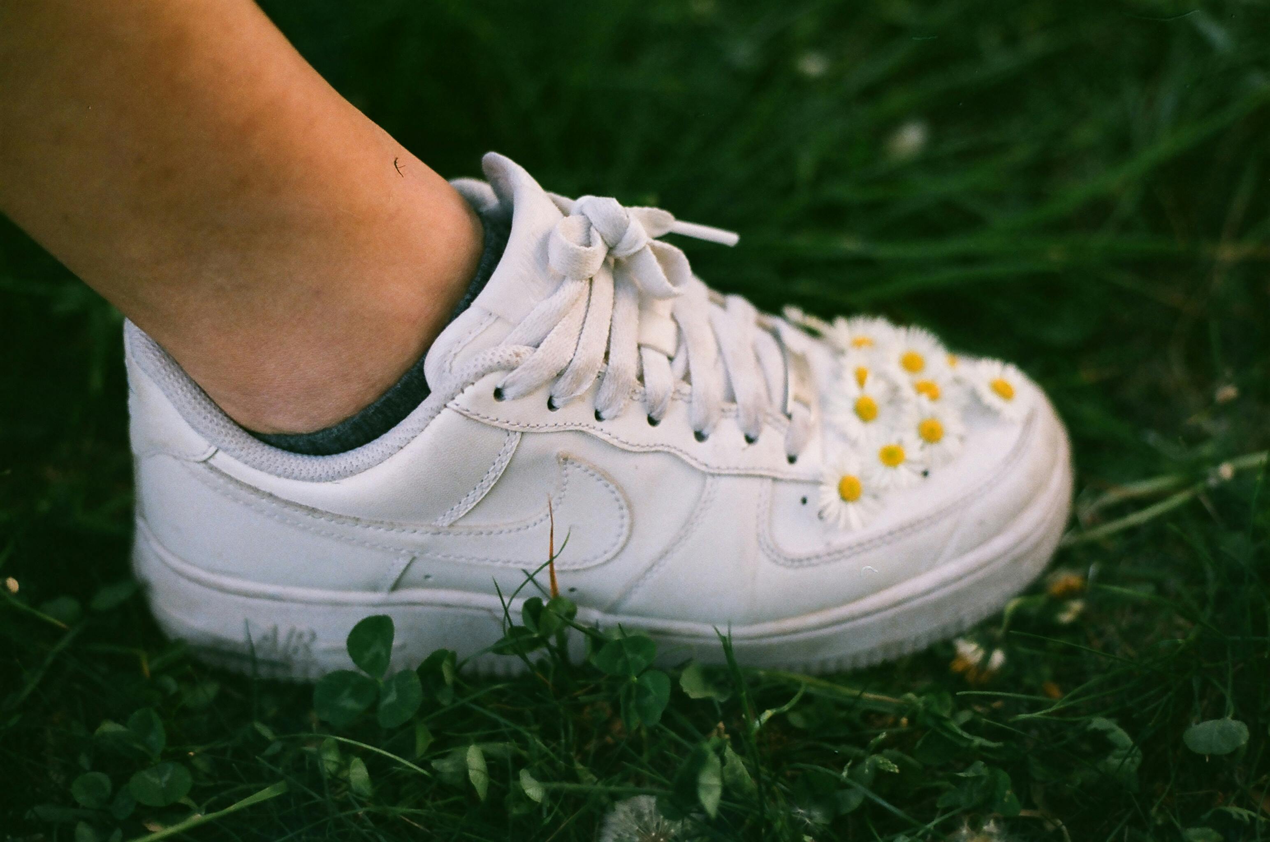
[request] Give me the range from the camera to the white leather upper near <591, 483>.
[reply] Its depth is about 32.7 centimetres.
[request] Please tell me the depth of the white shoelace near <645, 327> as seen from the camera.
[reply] Close to 33.7 centimetres.
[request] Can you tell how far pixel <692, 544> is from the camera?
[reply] Somewhere near 34.1 centimetres.
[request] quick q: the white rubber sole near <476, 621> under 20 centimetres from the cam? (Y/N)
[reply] N
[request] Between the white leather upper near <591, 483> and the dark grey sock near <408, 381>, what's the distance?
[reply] Looks like 6.1 centimetres.
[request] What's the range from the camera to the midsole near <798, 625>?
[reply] 35.0 centimetres, roughly.
